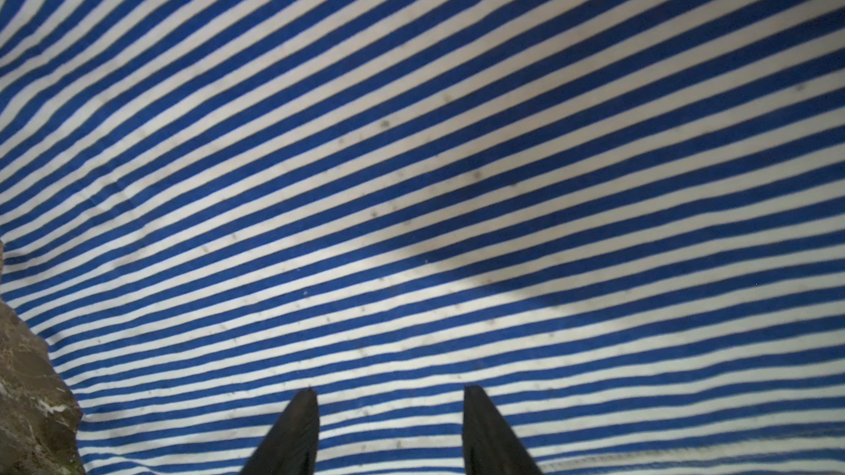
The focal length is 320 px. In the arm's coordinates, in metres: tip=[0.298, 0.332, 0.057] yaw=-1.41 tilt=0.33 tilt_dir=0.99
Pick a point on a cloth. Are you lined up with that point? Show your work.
Cloth: pixel (382, 169)
Where the gripper would land: (418, 322)
Gap right in the picture ≈ -0.015 m
Gap up in the picture ≈ 0.060 m
Picture right, in the arm's axes = (cos(yaw), sin(yaw)) = (cos(-1.41), sin(-1.41)) = (0.160, -0.987)
Picture up, in the arm's axes = (-sin(yaw), cos(yaw)) = (0.987, 0.160)
Move = gap right × picture right + gap up × picture up = -0.015 × (0.160, -0.987) + 0.060 × (0.987, 0.160) = (0.057, 0.024) m
Goal = tip + move = (0.298, 0.332) + (0.057, 0.024) = (0.355, 0.356) m
Length of the move = √(0.057² + 0.024²) = 0.062 m
Lined up (within 0.02 m)? 0.062 ≥ 0.02, so no
